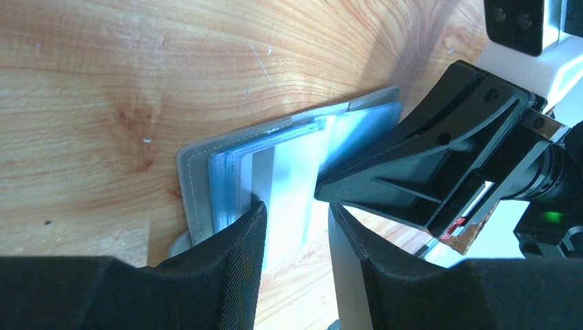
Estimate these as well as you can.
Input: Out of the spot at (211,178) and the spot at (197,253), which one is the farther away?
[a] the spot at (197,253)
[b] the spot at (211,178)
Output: [b]
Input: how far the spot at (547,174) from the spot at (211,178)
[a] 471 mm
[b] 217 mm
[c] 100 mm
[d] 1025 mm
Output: [b]
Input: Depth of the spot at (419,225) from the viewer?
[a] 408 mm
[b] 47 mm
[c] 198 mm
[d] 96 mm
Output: [c]
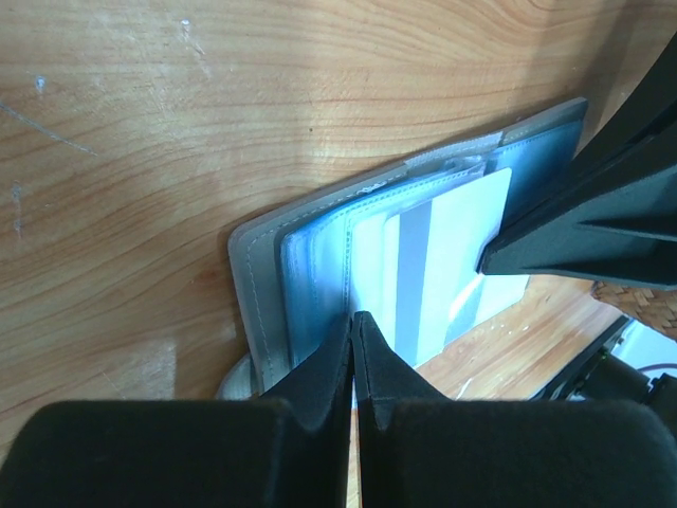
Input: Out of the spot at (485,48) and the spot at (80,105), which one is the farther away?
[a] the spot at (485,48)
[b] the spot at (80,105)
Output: [a]
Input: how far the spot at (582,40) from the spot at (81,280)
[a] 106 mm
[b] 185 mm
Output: [b]
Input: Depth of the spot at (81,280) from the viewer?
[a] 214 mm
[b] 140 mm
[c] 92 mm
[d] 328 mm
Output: [c]
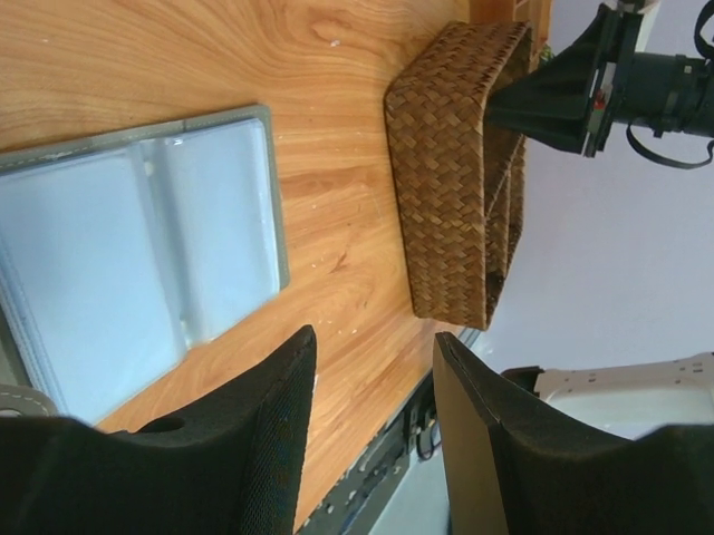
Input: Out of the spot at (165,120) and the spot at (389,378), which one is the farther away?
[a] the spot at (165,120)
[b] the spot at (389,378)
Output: [b]
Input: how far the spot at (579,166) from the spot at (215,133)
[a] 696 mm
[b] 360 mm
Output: [a]
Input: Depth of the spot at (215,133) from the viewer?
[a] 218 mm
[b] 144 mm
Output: [a]
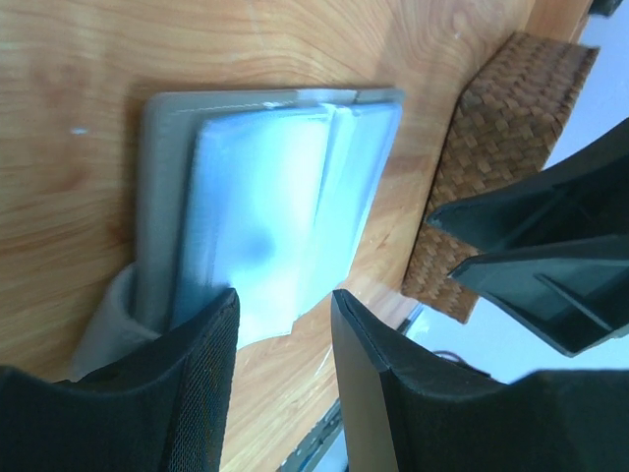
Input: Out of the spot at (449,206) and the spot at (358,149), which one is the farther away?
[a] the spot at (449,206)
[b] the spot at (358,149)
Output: [a]
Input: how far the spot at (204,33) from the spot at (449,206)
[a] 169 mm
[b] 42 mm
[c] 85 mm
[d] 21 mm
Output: [a]
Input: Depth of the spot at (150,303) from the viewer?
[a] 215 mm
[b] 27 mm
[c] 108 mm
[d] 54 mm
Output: [c]
